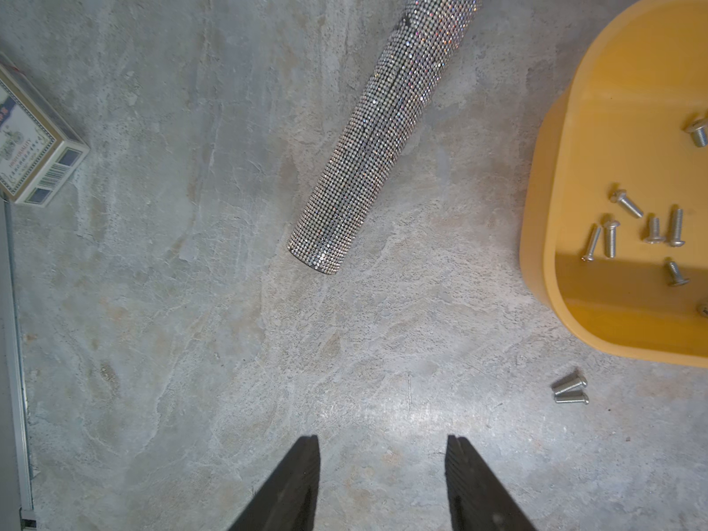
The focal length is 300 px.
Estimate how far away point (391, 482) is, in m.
0.24
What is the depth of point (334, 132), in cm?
21.0
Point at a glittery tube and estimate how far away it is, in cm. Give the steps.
Position in the image: (426, 37)
Endpoints: (353, 111), (406, 139)
Apparent size = sqrt((406 - 353)^2 + (139 - 111)^2) = 60 px
Real size: about 3.5 cm
Depth = focal length * real size / apparent size = 300 * 3.5 / 60 = 17.5 cm
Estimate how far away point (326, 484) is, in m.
0.24
